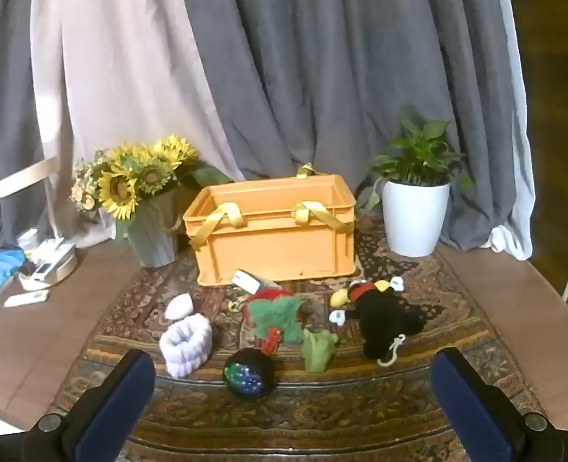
I'd like to know which is nearer the camera: the surface at (464, 114) or the surface at (114, 76).
The surface at (464, 114)

Is the surface at (359, 30) more than 200 centimetres from where the picture was taken?
No

Which is at less depth: the surface at (157, 194) or the surface at (361, 204)?
The surface at (157, 194)

From this vantage point, how far off is the surface at (368, 77)? Round it. Write numbers in words.
Sixty-nine centimetres

How far from the camera would you say the surface at (215, 397) is? Round it. Write numbers in words.
Thirty-eight centimetres

How far does the surface at (114, 76) sit from the surface at (368, 77)? Round it. Write numbers in words.
Fifty-nine centimetres

